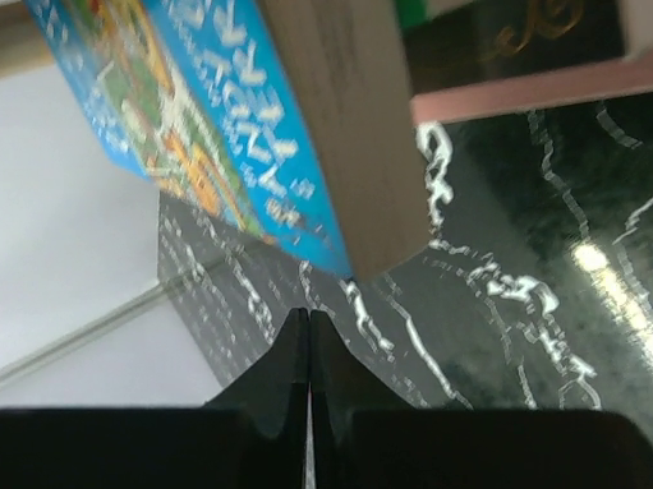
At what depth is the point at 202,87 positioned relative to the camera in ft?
0.354

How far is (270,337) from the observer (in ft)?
1.678

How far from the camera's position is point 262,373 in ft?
0.314

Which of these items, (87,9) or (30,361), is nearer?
(87,9)

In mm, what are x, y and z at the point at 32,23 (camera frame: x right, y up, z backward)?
(-129, 97, -216)

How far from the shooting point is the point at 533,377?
0.212m

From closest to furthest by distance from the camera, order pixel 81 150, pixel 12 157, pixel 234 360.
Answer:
pixel 12 157 → pixel 81 150 → pixel 234 360

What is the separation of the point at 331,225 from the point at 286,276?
0.303 meters

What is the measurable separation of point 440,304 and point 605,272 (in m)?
0.091

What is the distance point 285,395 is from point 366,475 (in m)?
0.055

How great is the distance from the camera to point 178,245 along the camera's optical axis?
0.678m

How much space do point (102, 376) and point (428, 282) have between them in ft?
2.939

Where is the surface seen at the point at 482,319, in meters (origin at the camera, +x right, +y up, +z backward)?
(0.069, -0.033, -0.222)

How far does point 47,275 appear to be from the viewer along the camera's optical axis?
25.45 inches

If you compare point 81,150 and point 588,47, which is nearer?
point 588,47

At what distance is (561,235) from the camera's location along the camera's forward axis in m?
0.168

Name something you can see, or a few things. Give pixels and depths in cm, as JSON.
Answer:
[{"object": "dark book", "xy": [539, 9], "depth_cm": 8.8}]

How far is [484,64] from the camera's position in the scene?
10.4cm
